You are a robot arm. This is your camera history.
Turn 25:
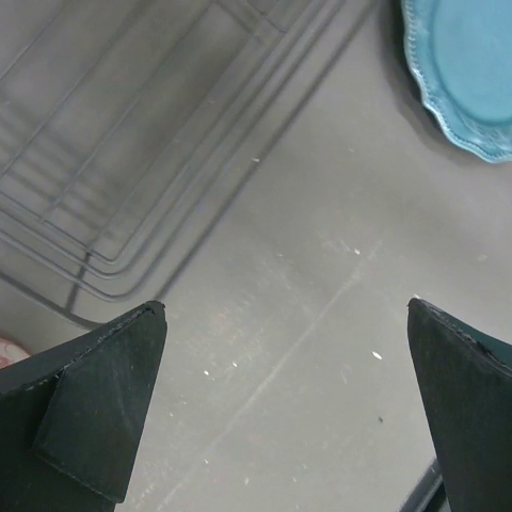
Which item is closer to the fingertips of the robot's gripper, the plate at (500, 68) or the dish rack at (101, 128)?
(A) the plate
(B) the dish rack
(B)
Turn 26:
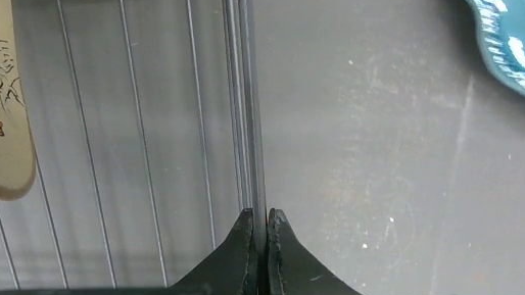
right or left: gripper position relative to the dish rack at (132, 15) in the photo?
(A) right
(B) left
(A)
